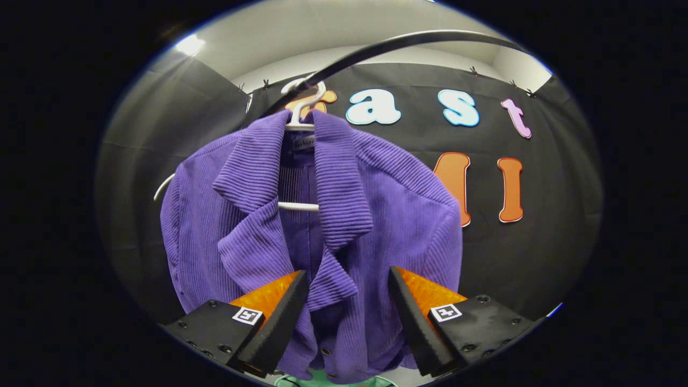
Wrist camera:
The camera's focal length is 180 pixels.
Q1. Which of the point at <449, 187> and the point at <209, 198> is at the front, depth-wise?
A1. Pretty sure it's the point at <209, 198>.

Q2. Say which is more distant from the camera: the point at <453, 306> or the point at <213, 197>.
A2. The point at <213, 197> is deeper.

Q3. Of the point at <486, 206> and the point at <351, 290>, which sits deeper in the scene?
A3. I think the point at <486, 206>.

